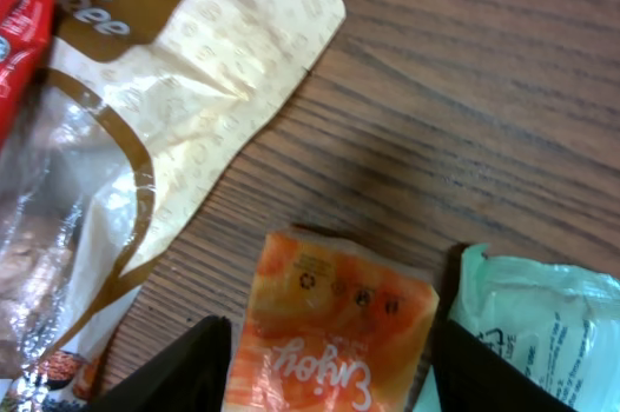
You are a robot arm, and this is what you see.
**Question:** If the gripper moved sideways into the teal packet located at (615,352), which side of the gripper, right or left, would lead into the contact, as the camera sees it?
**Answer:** right

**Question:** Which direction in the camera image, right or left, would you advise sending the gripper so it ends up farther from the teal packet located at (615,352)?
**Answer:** left

